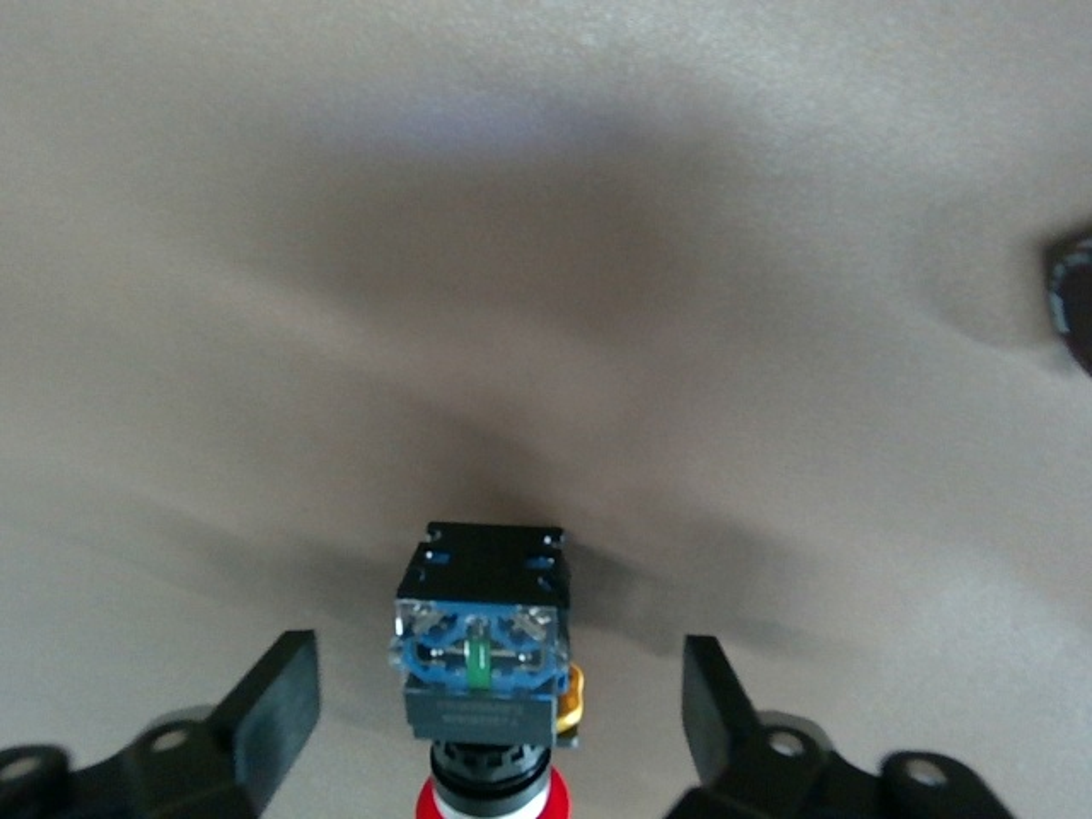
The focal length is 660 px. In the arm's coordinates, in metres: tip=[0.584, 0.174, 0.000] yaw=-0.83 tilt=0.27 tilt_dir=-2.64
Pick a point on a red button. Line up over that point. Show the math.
Red button: at (485, 656)
Going straight down, the gripper lands at: (506, 652)
Error right in the picture: about -0.002 m
Error up in the picture: about 0.018 m
Picture right, in the arm's axes = (cos(yaw), sin(yaw)) = (cos(-0.83), sin(-0.83)) = (0.675, -0.738)
Picture up, in the arm's axes = (-sin(yaw), cos(yaw)) = (0.738, 0.675)
Move = error right * picture right + error up * picture up = -0.002 * (0.675, -0.738) + 0.018 * (0.738, 0.675) = (0.012, 0.014) m
Goal = tip + move = (0.584, 0.174) + (0.012, 0.014) = (0.596, 0.188) m
Distance to move = sqrt(0.012^2 + 0.014^2) = 0.018 m
Lined up before moving (within 0.02 m)? 0.018 < 0.02, so yes
